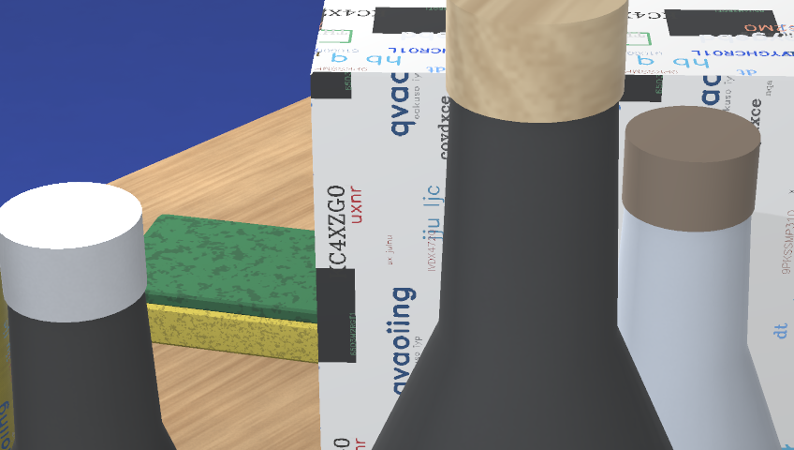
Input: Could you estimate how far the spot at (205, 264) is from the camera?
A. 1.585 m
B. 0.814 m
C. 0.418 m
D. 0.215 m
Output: B. 0.814 m
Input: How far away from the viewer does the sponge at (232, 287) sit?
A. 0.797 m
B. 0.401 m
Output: A. 0.797 m
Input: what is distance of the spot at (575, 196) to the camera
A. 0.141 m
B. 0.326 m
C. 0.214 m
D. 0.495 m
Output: B. 0.326 m
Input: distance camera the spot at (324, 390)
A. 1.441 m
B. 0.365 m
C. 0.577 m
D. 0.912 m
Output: C. 0.577 m
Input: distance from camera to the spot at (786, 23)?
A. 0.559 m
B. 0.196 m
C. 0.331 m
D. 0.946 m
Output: A. 0.559 m
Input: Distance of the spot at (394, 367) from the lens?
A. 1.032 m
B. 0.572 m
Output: B. 0.572 m
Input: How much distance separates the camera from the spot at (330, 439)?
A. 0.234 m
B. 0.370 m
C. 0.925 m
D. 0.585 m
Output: D. 0.585 m
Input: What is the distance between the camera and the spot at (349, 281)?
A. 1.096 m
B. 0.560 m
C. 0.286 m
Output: B. 0.560 m
